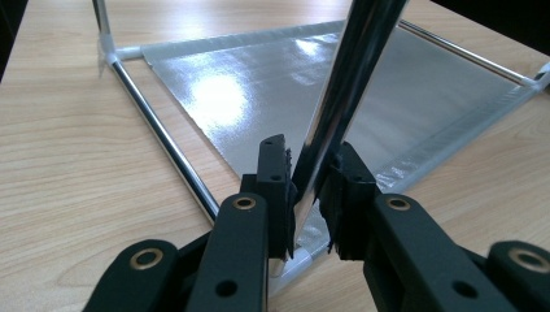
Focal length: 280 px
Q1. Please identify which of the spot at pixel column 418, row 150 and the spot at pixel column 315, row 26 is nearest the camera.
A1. spot at pixel column 418, row 150

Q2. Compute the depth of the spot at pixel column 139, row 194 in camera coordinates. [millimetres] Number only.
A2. 172

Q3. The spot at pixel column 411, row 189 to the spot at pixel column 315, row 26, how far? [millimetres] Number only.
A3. 316

